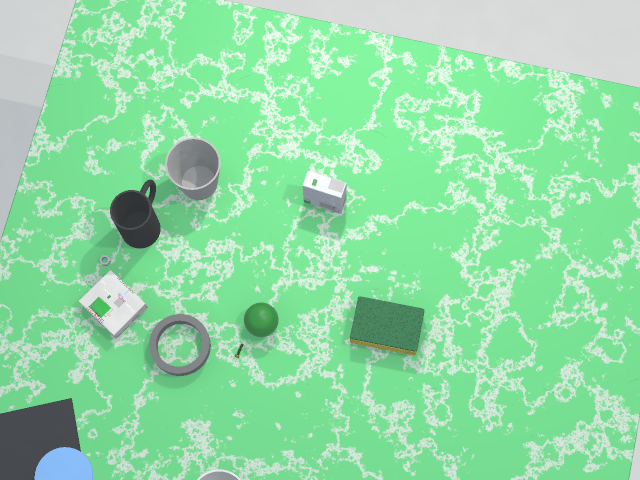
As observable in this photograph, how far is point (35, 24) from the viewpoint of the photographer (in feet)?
10.466

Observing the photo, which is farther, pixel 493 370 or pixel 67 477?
pixel 493 370

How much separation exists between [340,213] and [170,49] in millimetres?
423

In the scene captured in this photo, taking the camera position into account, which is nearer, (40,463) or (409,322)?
(40,463)

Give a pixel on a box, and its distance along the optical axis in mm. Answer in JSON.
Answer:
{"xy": [113, 304], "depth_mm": 2189}

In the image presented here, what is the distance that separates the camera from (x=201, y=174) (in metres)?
2.274

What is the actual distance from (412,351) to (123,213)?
1.741 feet

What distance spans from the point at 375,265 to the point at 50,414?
588mm

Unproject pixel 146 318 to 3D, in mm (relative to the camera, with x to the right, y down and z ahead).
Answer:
(-287, 130, 2211)

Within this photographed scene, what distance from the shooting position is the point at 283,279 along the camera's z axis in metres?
2.226

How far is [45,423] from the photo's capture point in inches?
78.69

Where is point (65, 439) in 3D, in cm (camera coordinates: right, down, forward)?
(-37.9, 29.7, 199.2)

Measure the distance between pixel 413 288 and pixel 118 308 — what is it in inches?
19.14

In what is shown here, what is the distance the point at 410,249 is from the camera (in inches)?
88.06

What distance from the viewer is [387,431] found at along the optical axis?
84.82 inches

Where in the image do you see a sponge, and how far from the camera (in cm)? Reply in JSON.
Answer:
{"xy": [387, 325], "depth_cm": 216.3}

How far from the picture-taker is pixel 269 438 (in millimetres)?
2154

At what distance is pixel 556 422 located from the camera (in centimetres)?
215.4

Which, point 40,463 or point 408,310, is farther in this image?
point 408,310
